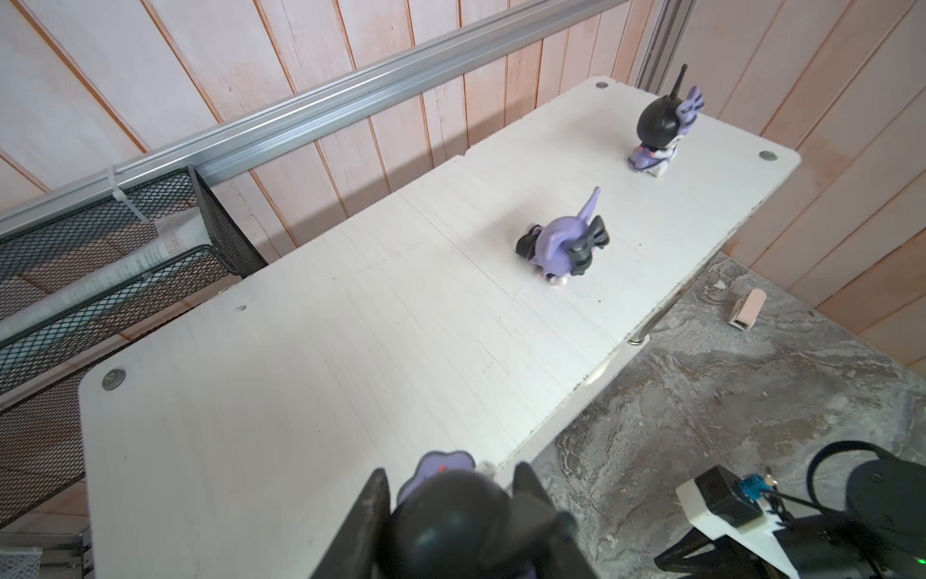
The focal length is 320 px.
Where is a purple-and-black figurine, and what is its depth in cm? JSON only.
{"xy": [670, 115], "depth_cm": 22.1}
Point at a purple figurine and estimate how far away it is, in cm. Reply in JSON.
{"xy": [557, 246], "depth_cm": 17.9}
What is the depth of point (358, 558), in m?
0.06
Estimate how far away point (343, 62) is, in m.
0.32
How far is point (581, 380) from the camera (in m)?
0.17
